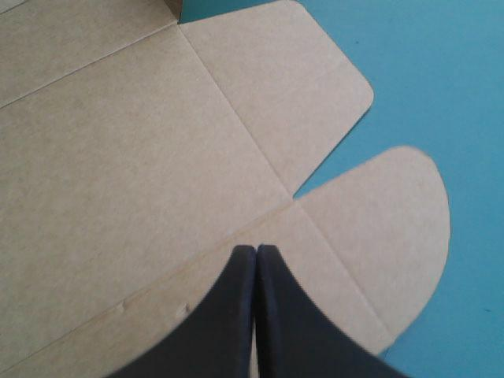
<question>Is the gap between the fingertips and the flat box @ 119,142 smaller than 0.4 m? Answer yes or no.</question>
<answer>yes</answer>
